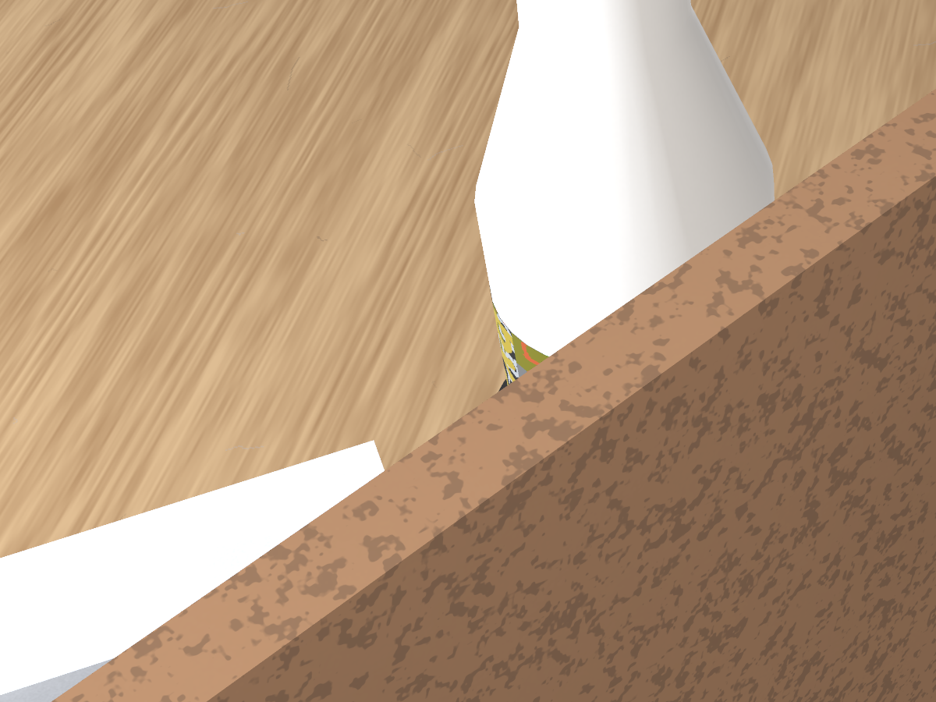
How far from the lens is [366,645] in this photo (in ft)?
0.606

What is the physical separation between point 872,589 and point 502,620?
8.3 cm

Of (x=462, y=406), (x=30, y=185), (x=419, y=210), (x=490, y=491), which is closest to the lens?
(x=490, y=491)

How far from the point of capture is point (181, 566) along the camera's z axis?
1.424 ft

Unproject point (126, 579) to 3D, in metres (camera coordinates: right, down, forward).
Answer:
(-0.085, 0.057, 0.433)

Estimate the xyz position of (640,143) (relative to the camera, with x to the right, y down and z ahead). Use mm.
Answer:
(31, -38, 316)

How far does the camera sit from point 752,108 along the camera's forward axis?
23.01 inches

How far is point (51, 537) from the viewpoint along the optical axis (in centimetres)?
49.1

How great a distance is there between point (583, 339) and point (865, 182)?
0.042 meters

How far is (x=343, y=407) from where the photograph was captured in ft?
1.677

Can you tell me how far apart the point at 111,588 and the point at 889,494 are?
0.240 meters

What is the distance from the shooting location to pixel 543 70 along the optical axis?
31.6 centimetres

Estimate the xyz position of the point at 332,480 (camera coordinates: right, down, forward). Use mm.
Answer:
(-35, 33, 447)

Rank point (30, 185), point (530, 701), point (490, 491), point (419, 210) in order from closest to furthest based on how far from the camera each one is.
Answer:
1. point (490, 491)
2. point (530, 701)
3. point (419, 210)
4. point (30, 185)

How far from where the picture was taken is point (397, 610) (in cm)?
18.5

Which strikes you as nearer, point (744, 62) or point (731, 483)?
point (731, 483)

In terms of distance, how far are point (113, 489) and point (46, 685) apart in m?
0.094

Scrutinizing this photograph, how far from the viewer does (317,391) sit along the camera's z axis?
1.698 ft

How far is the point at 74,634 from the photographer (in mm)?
423

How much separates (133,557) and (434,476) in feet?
0.869

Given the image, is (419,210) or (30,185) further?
(30,185)

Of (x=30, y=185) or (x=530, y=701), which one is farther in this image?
(x=30, y=185)

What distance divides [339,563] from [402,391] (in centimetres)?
33.0
